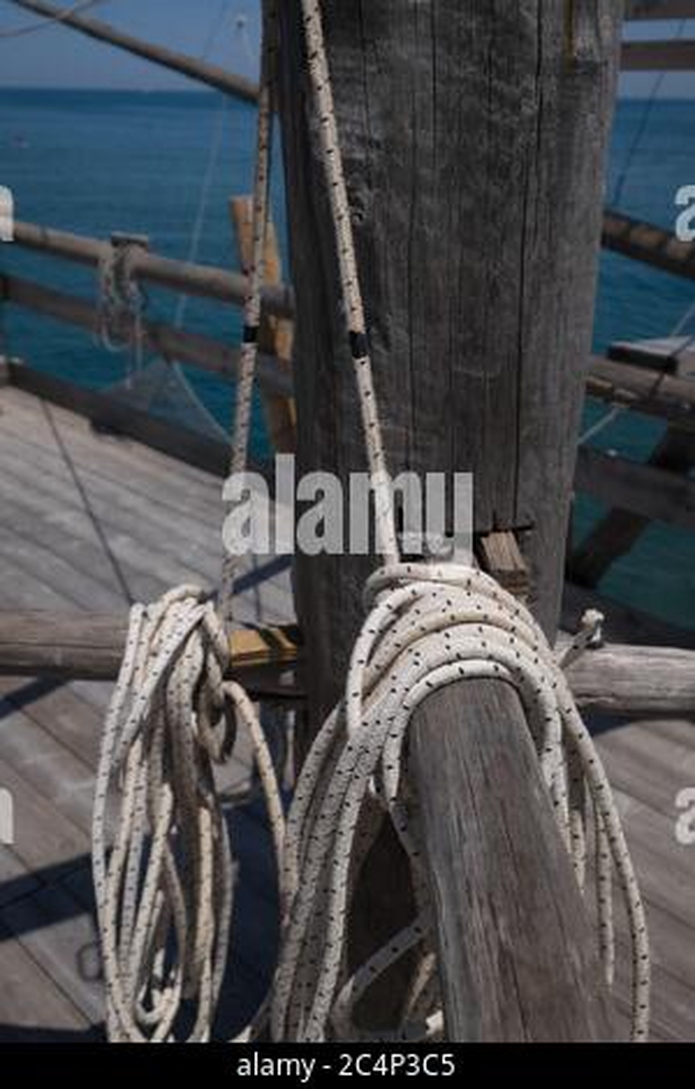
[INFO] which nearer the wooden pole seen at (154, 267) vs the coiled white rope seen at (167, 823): The coiled white rope
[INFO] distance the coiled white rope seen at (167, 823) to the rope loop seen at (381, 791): 53 centimetres
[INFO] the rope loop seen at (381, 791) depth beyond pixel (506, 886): 22 centimetres
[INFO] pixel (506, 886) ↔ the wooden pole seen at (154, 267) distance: 396 centimetres
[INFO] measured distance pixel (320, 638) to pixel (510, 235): 57 centimetres
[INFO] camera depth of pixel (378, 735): 155 centimetres
